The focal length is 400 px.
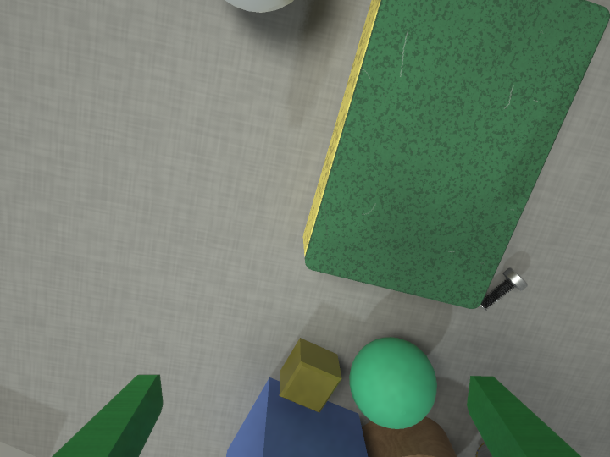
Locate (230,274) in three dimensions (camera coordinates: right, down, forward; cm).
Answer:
(-3.5, 2.2, 18.9)

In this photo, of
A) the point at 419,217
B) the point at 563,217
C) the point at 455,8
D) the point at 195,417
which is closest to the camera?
the point at 455,8

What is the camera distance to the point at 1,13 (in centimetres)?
15.4

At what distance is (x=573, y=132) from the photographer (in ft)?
0.571

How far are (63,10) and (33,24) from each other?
0.013 metres

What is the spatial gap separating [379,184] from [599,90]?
0.110 m

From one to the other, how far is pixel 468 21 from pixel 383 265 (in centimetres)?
8.8

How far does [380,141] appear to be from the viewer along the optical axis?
5.50 inches

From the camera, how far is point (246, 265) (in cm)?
18.8

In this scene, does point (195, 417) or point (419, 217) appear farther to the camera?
point (195, 417)

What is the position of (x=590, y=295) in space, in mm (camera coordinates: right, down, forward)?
(142, 34, 199)

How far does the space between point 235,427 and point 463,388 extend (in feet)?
0.409

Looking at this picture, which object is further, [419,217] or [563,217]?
[563,217]

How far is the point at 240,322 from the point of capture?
0.646ft

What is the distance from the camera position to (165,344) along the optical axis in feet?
0.654

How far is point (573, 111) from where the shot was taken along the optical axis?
0.171 meters

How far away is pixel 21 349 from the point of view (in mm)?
198
